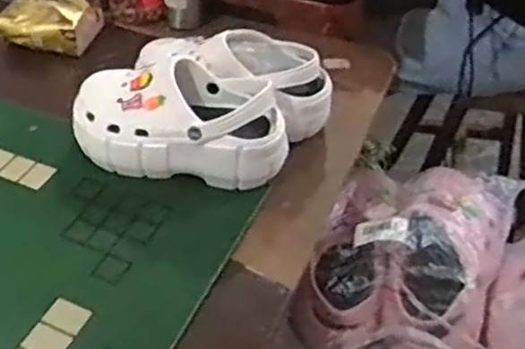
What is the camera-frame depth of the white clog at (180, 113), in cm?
77.7
